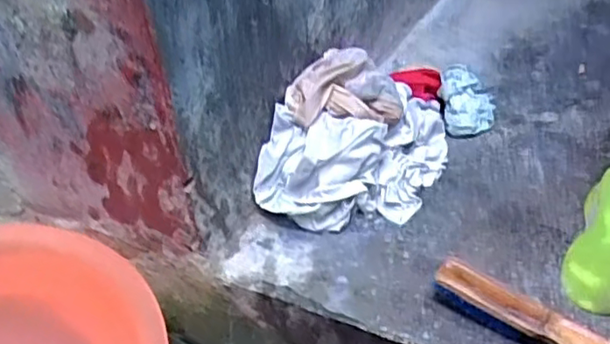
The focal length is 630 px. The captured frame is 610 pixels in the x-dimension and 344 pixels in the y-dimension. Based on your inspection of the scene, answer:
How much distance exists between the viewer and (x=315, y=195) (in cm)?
74.2

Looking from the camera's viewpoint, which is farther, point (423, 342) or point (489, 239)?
point (489, 239)

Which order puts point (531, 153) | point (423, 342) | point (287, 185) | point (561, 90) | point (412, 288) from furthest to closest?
point (561, 90) → point (531, 153) → point (287, 185) → point (412, 288) → point (423, 342)

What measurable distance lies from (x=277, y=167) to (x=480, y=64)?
467 mm

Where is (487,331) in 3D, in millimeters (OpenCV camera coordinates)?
(177, 155, 616)

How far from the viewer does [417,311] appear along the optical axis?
65.0 centimetres

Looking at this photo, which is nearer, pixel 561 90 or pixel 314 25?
pixel 314 25

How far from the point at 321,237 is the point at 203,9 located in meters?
0.29

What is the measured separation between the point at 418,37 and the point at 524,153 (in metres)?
0.41

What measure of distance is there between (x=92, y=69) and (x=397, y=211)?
1.265ft

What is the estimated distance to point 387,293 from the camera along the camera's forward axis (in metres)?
0.67

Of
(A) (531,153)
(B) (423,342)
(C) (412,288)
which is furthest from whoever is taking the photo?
(A) (531,153)

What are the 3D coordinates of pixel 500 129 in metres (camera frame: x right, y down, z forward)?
(0.281, -0.062, 0.910)

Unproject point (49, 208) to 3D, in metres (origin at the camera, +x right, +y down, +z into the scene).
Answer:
(-0.335, 0.048, 0.832)

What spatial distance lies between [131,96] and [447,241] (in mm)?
388

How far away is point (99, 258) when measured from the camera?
72.3 centimetres

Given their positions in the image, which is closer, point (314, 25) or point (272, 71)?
point (272, 71)

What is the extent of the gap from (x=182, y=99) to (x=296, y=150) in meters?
0.19

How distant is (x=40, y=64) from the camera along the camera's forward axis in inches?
26.25

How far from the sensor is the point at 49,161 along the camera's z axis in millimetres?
767

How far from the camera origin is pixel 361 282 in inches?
26.71

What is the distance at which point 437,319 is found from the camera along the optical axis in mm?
639

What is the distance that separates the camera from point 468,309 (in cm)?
62.0
